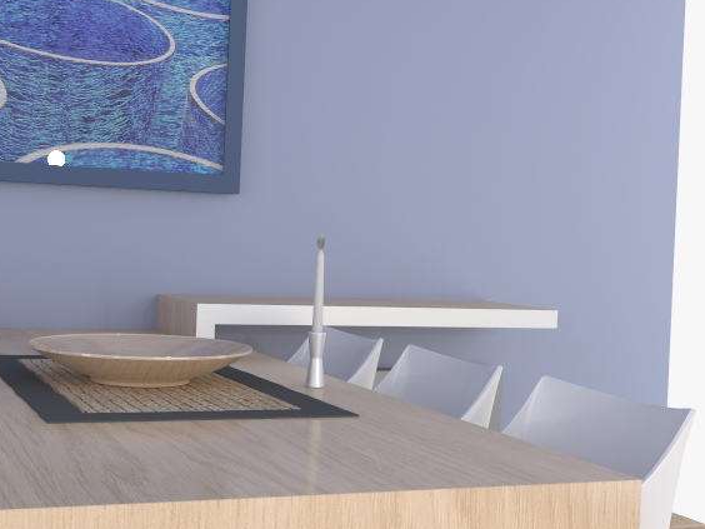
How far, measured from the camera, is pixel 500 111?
4.29 m

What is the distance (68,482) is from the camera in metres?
1.45

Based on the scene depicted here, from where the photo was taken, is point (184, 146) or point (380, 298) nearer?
point (184, 146)

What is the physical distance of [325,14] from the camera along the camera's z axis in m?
3.97

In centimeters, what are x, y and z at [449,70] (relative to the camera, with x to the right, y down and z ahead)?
(36, -73, 419)

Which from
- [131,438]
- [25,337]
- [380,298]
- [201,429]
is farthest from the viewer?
[380,298]

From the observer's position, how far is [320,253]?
251 cm

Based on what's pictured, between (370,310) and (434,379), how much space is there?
815 mm

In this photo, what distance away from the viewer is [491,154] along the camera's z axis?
429 cm

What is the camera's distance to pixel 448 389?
2.75m

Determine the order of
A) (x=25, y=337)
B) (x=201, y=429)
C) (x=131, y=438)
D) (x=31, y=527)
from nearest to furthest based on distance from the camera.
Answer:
(x=31, y=527)
(x=131, y=438)
(x=201, y=429)
(x=25, y=337)

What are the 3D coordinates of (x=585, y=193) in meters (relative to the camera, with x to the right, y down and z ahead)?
(0.92, -0.28, 4.48)

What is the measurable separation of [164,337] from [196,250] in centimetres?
115

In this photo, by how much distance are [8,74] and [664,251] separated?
107 inches

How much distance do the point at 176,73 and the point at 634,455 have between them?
7.08 feet

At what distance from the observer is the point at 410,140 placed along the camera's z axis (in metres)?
4.14

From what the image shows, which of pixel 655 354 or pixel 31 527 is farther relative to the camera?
pixel 655 354

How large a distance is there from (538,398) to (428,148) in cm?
198

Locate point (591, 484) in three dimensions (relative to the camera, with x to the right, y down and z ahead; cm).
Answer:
(35, 32, 165)

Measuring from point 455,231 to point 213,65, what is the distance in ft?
3.73

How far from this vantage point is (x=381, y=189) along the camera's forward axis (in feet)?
13.4

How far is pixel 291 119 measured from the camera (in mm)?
3933

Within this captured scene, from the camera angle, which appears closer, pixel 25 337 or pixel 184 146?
pixel 25 337
